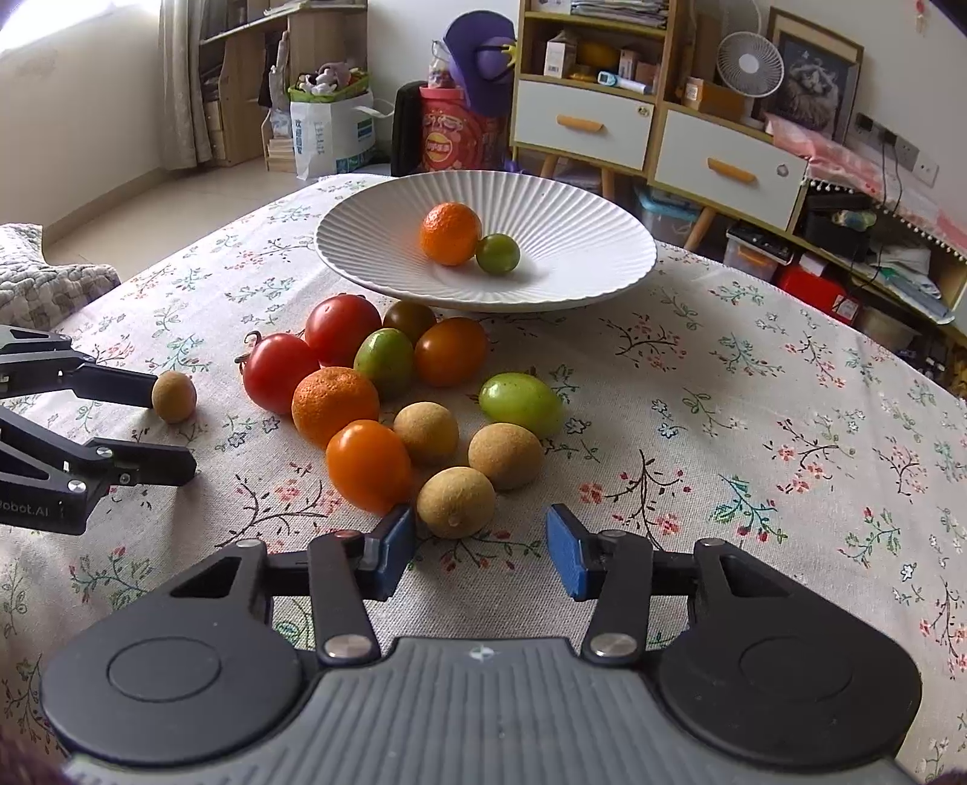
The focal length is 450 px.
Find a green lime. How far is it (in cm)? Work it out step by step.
Position in the image: (498, 255)
Opposite edges: (475, 254), (520, 254)
Size in the image = 520 - 475 = 45 px
Real size ≈ 2.7 cm
Distance from the camera = focal length × real size / size in the image = 450 × 2.7 / 45 = 27.0 cm
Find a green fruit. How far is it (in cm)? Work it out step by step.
Position in the image: (518, 399)
Opposite edges: (482, 387), (563, 417)
Size in the image = √((563 - 482)² + (417 - 387)²) = 86 px
Real size ≈ 3.5 cm
Distance from the camera = focal length × real size / size in the image = 450 × 3.5 / 86 = 18.3 cm
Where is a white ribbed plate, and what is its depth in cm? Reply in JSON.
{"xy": [585, 249], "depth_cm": 27.0}
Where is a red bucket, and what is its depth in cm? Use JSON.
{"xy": [458, 137], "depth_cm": 113.5}
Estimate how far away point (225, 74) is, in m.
1.322
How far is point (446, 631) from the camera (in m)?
0.131
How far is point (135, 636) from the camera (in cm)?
4.6
